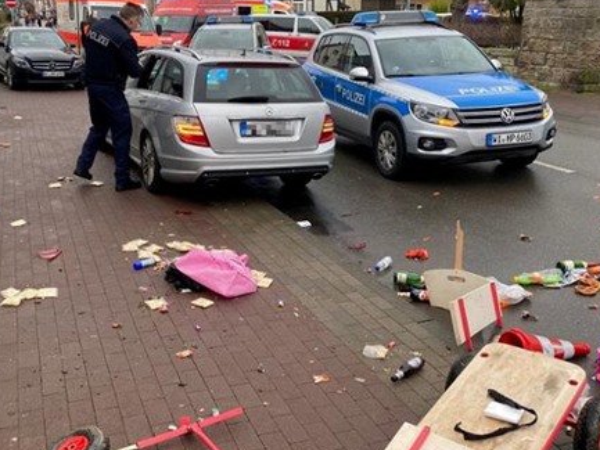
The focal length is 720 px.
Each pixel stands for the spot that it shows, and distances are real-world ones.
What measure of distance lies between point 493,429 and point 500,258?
11.8 feet

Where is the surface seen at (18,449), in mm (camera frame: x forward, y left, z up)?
(3318, 1321, -1054)

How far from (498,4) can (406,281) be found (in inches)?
1438

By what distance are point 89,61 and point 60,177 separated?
1.67m

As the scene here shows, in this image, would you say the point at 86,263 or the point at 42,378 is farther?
the point at 86,263

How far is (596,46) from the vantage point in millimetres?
17876

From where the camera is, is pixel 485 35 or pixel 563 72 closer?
pixel 563 72

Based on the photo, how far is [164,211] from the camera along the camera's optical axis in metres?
7.39

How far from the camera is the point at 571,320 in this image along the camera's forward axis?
5.19m

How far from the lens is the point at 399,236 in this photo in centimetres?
711

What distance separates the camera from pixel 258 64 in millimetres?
7658

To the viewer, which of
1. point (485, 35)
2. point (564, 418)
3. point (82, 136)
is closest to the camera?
point (564, 418)

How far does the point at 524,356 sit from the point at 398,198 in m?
4.92

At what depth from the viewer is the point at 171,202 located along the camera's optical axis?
25.3 feet

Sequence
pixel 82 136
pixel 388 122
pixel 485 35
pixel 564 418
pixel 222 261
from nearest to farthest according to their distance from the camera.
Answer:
pixel 564 418 < pixel 222 261 < pixel 388 122 < pixel 82 136 < pixel 485 35

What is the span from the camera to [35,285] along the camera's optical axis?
5.27 meters

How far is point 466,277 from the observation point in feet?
16.9

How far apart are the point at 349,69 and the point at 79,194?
14.1 feet

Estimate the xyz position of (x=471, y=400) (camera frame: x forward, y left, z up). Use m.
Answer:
(3.27, -0.78, -0.80)

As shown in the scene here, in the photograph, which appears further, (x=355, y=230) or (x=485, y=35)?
(x=485, y=35)

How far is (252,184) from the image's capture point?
8.91 meters

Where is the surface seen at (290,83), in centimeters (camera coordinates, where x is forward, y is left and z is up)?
(777, 11, 154)

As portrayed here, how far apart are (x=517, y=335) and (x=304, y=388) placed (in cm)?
121
